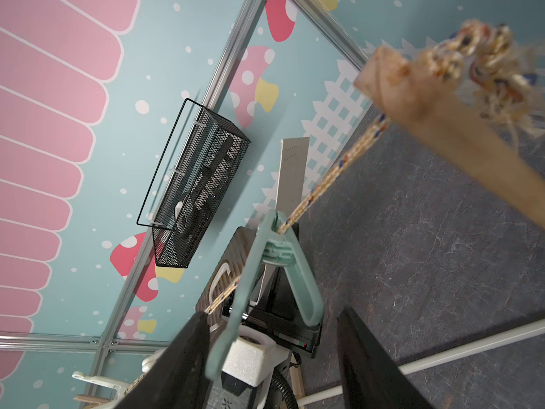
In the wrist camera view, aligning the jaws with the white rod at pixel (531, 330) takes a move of 0.34 m right and 0.19 m down.
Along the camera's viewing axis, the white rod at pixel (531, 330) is 0.30 m out.
